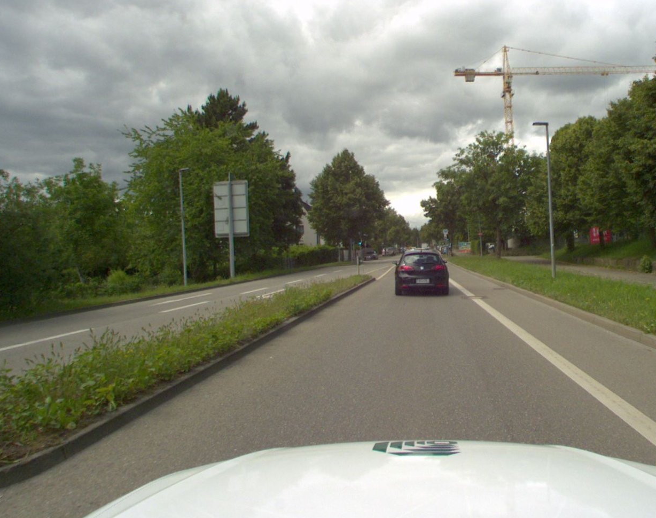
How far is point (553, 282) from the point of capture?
15.8 meters

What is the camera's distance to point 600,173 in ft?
88.0

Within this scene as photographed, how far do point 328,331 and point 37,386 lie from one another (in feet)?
18.6

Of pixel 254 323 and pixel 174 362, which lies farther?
pixel 254 323

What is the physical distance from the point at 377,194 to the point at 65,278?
143ft

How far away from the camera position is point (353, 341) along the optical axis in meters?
8.64

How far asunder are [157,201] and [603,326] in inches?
1291

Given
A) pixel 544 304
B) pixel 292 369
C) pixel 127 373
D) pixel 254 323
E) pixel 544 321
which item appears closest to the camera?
pixel 127 373

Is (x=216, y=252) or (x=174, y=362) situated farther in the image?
(x=216, y=252)

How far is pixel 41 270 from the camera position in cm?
1656

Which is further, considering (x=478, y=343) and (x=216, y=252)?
(x=216, y=252)

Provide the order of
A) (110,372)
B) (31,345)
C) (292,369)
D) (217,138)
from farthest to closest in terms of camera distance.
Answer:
(217,138) > (31,345) > (292,369) > (110,372)

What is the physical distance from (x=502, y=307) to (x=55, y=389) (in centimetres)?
986

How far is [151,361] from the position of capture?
654cm

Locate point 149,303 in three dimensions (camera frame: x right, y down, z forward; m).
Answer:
(-6.42, 1.59, 20.62)

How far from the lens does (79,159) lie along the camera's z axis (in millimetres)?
54601

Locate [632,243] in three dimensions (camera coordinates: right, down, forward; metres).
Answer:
(20.46, -1.01, 31.94)

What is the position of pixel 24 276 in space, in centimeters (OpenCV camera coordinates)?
(-822, 47, 1597)

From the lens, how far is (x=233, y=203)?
34003 mm

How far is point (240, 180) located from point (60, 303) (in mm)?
19872

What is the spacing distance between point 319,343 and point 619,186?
23.8 meters

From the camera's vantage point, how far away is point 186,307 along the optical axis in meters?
16.8

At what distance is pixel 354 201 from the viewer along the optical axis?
56.4 m
